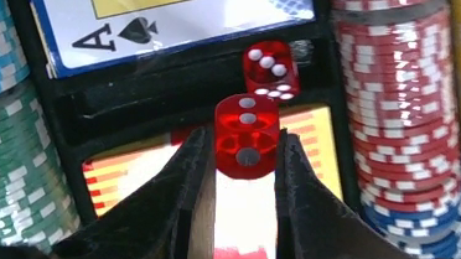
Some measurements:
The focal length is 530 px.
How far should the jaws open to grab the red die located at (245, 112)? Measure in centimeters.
About 1.7 cm.

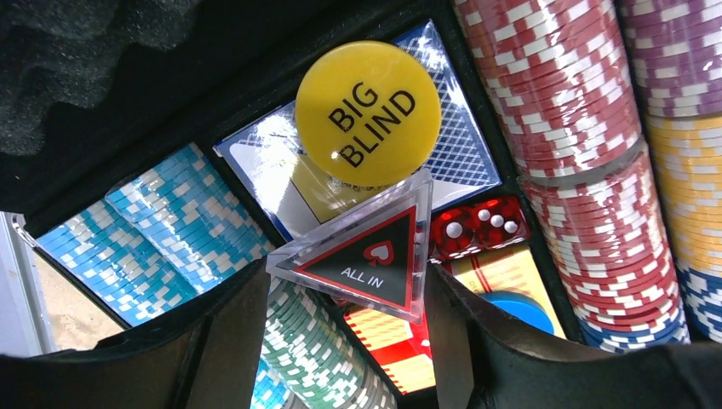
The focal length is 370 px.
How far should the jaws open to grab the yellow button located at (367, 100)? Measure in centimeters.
About 4.9 cm.

